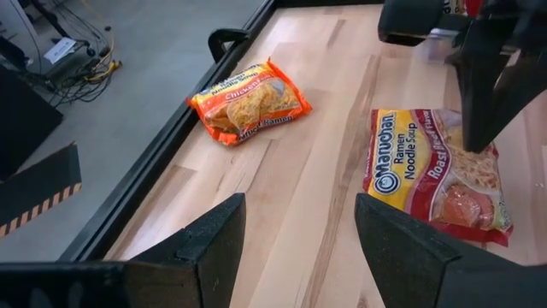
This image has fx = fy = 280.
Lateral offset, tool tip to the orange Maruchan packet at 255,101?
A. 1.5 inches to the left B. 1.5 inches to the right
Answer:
A. 1.5 inches to the left
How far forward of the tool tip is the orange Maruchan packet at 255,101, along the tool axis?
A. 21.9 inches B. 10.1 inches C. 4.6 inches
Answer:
B. 10.1 inches
